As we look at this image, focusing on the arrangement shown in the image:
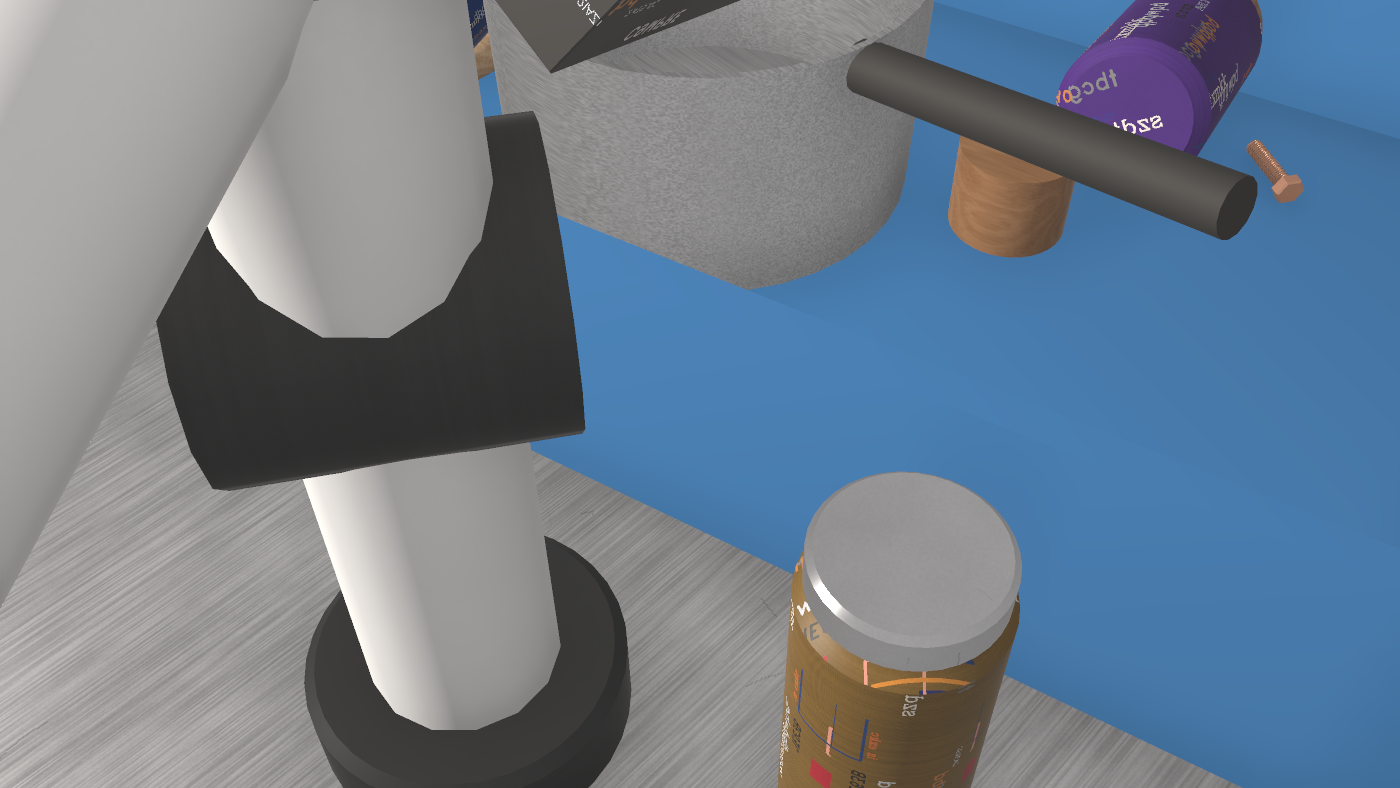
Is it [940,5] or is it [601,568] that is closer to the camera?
[601,568]

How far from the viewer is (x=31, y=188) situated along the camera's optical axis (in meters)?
0.204

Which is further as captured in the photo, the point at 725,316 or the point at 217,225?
the point at 725,316

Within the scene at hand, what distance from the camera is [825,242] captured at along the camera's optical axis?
2.002ft

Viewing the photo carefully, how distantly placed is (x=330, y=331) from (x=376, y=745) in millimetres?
181

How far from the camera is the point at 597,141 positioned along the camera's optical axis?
56.3cm

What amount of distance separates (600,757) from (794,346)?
0.148 meters

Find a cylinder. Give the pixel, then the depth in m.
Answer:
(1006, 202), 0.605 m

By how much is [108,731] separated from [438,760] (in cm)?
13.1

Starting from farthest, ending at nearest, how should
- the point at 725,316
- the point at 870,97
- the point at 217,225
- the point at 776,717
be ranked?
1. the point at 870,97
2. the point at 776,717
3. the point at 725,316
4. the point at 217,225

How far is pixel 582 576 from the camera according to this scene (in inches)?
18.46

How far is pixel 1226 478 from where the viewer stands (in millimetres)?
537

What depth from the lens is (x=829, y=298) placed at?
1.998ft

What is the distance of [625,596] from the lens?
0.505 m

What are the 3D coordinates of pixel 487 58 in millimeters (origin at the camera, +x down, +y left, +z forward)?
(-175, 111, 711)

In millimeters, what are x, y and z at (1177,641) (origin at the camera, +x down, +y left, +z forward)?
(76, -147, 422)

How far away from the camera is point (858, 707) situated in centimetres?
35.8

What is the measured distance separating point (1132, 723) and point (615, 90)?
0.992 ft

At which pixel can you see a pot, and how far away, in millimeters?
[804,135], 557 millimeters
